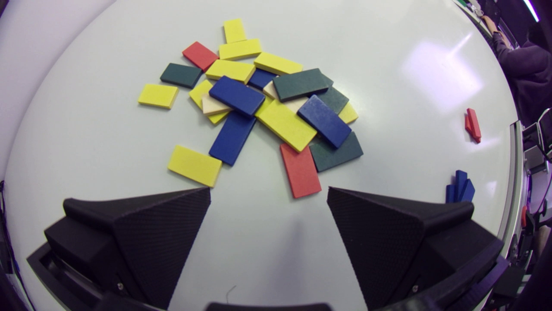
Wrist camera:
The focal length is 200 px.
[request] In terms of depth, which comes first from the camera: the spot at (329, 160) or the spot at (178, 99)?
A) the spot at (178, 99)
B) the spot at (329, 160)
[reply] B
[request] What's the z-distance of the spot at (341, 261) from the camera?
A) 25.0 centimetres
B) 12.4 centimetres
[reply] B
[request] Judging from the image, how far is the spot at (153, 161) from the spot at (329, 160)?
A) 27.2 centimetres
B) 14.5 centimetres
[reply] B
[request] Please tell me the depth of the spot at (419, 141) as seen from the camera.
A) 8.1 centimetres
B) 4.2 centimetres
C) 2.2 centimetres
D) 15.3 centimetres
[reply] D
[request] Camera distance of the spot at (297, 212)?
A) 13.7 centimetres
B) 143.3 centimetres
C) 65.5 centimetres
D) 29.9 centimetres
[reply] A
[request] What distance is the spot at (376, 17) from the camera at?
A) 21.2 centimetres
B) 9.9 centimetres
C) 96.9 centimetres
D) 45.4 centimetres
[reply] A
[request] The spot at (376, 17) to the spot at (341, 261), how far?
A) 17.5 centimetres
B) 30.7 centimetres
C) 94.3 centimetres
D) 53.8 centimetres
[reply] B
[request] Estimate depth: the spot at (153, 161).
A) 8.3 centimetres
B) 26.2 centimetres
C) 14.8 centimetres
[reply] C
